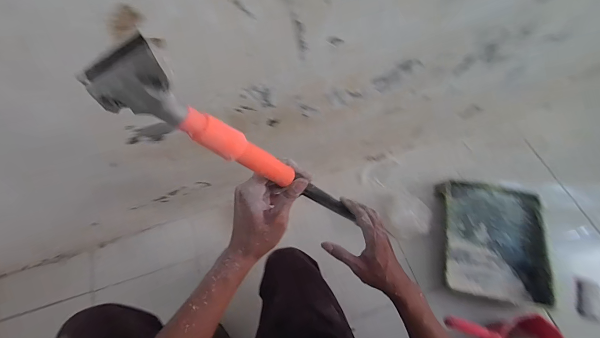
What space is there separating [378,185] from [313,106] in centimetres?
44.9

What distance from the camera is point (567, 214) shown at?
97.3 centimetres

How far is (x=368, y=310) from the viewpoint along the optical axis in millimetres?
791

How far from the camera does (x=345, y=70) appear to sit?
62.4 centimetres

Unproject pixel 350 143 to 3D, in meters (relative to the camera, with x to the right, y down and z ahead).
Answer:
(0.155, -0.079, 0.922)

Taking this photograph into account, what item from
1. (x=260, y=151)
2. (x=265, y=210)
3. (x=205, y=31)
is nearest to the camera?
(x=260, y=151)

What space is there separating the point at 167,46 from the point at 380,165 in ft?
2.59

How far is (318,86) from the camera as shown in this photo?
64.1cm

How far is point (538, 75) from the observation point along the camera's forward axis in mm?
890

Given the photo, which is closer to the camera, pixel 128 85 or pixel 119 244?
pixel 128 85

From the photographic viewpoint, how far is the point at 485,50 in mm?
730

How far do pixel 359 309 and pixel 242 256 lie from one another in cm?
55.5

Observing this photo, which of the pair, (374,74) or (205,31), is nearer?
(205,31)

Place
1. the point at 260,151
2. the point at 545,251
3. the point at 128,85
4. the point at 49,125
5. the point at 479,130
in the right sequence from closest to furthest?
the point at 128,85, the point at 260,151, the point at 49,125, the point at 545,251, the point at 479,130

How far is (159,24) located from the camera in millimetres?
414

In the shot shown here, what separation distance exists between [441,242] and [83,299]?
105.1 centimetres

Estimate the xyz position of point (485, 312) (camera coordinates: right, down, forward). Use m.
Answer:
(0.504, 0.389, 0.817)

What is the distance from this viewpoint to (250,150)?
310mm

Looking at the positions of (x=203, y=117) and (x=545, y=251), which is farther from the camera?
(x=545, y=251)

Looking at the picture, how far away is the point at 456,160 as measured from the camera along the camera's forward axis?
1034 millimetres

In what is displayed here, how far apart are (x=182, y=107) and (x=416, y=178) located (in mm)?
923

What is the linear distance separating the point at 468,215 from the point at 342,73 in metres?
0.61

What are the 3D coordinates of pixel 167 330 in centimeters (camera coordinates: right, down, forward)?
(-15.3, 18.7, 34.8)
